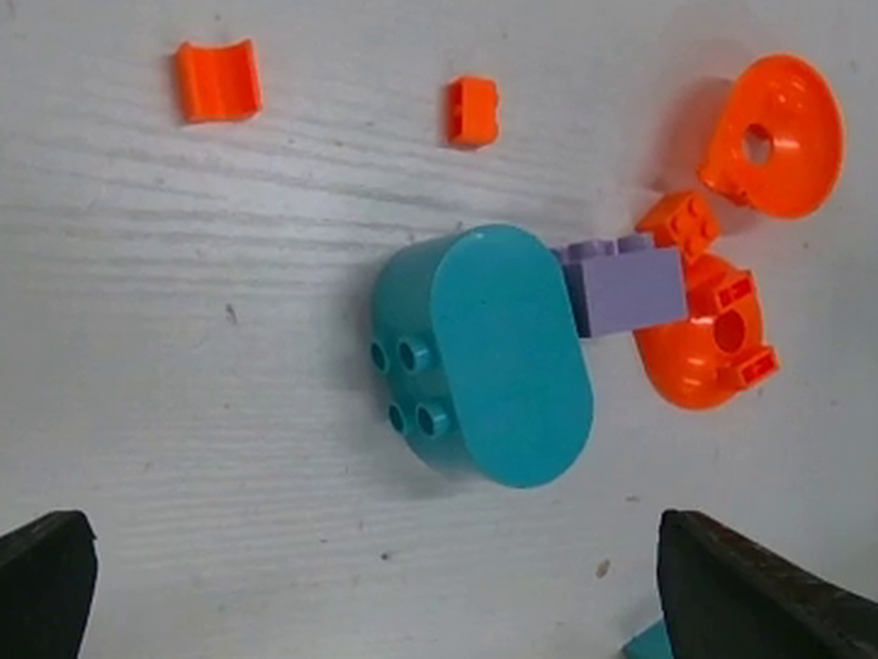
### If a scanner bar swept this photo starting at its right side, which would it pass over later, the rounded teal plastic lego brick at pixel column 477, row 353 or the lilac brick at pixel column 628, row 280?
The rounded teal plastic lego brick.

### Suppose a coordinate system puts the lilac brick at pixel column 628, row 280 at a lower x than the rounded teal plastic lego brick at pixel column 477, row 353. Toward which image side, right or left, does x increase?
Left.

